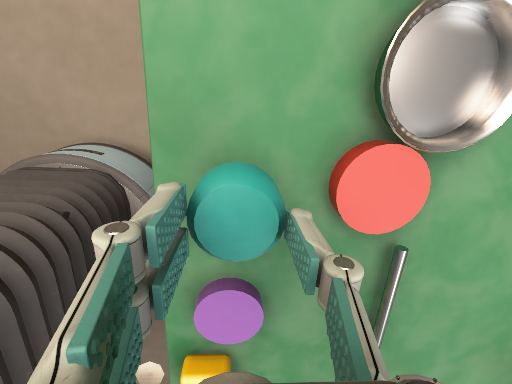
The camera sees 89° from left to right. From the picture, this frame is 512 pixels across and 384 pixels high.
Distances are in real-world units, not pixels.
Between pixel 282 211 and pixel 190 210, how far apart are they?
0.05 m

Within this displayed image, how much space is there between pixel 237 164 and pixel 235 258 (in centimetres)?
5.2

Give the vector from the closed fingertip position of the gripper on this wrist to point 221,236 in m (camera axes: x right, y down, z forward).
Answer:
(-0.008, 0.001, 0.006)

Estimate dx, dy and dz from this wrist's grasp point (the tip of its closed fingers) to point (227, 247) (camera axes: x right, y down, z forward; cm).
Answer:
(-0.6, 0.7, 0.9)

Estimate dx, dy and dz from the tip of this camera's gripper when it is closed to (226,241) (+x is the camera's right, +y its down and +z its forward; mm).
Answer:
(-6, 3, 8)

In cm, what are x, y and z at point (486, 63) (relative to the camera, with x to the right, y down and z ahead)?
(15.8, -8.8, 17.9)

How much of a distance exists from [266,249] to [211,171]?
0.05 m

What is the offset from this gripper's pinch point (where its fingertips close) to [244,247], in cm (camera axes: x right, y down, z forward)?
(0.4, 0.7, 1.0)

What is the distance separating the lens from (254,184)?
5.11 inches

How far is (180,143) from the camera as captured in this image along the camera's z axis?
0.19 m

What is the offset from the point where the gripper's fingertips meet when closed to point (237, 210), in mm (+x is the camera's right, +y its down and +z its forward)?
(0, -13, 2)

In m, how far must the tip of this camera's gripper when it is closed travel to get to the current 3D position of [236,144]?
0.08

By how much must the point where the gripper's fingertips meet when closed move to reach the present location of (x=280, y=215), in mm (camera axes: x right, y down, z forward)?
(23, -11, 6)

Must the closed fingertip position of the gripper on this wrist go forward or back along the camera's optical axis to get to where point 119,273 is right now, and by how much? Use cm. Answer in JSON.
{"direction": "back", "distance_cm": 6.0}

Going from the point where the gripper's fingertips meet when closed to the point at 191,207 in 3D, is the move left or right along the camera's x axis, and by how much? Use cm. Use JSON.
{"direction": "left", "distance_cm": 2.3}

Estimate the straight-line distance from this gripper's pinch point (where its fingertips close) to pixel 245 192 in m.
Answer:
0.02

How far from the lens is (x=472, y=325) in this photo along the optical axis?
0.27 meters

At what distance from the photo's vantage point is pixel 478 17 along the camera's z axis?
16.9 cm

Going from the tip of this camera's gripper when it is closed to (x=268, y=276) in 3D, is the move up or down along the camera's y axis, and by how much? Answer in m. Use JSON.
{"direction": "down", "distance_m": 0.052}

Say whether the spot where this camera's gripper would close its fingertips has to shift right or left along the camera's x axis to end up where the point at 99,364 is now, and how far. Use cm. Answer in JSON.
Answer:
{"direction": "left", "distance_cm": 2.2}
